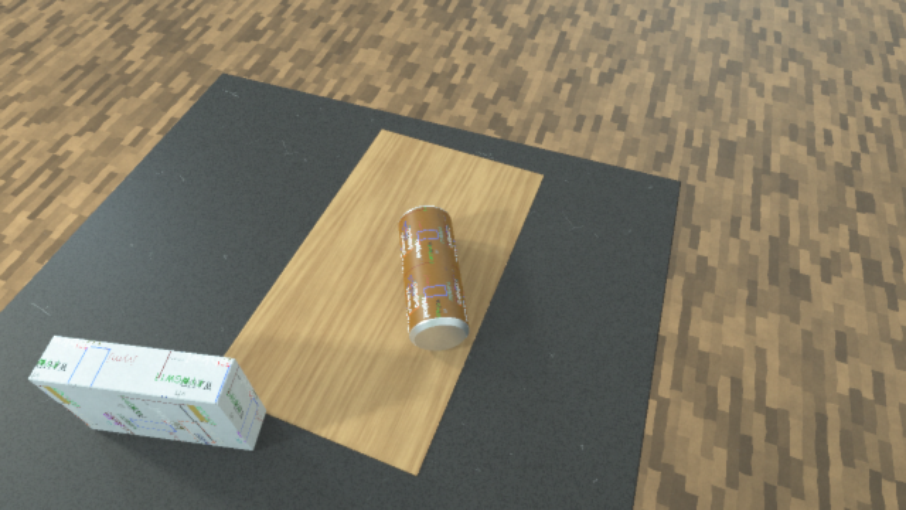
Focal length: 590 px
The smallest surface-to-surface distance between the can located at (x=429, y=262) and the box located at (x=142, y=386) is 5.2 inches.
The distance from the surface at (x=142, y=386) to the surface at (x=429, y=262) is 9.6 inches.
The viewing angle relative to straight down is 37°.
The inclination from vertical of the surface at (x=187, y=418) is 0°.
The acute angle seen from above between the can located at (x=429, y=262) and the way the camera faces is 8°.
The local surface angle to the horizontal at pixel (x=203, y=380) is 0°.
